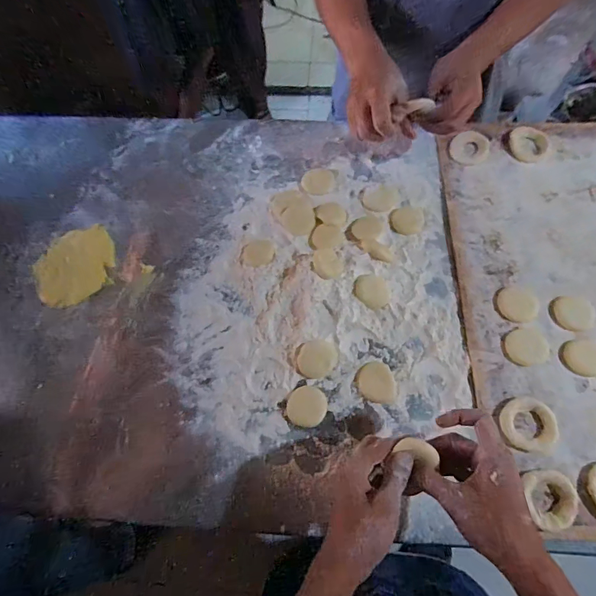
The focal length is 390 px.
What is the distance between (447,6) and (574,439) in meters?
0.64

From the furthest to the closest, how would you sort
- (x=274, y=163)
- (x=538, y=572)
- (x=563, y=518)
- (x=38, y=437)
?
(x=274, y=163), (x=38, y=437), (x=563, y=518), (x=538, y=572)

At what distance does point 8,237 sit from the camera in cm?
61.6

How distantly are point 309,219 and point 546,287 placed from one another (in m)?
0.35

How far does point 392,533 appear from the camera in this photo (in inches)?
13.33

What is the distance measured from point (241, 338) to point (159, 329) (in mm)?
119

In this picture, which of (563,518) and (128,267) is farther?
(128,267)

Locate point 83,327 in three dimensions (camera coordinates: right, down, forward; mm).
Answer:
(-305, 42, 548)

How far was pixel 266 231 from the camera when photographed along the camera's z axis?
0.60 m

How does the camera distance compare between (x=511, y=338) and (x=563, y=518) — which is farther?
(x=511, y=338)

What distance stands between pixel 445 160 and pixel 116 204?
0.55m

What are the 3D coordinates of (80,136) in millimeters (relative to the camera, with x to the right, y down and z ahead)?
(-388, -289, 689)

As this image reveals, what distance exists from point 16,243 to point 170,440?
1.362 feet

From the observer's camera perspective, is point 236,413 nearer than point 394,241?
Yes

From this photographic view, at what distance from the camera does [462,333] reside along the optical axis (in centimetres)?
52.3

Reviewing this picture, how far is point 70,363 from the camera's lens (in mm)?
522

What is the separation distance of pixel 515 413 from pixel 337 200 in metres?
0.39

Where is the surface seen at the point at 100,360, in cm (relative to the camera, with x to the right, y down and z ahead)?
(-26.8, 8.6, 52.4)

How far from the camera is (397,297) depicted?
545 mm

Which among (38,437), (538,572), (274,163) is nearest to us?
(538,572)

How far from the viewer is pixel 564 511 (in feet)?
1.37

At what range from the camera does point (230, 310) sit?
0.55 metres

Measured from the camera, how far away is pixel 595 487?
1.403 feet
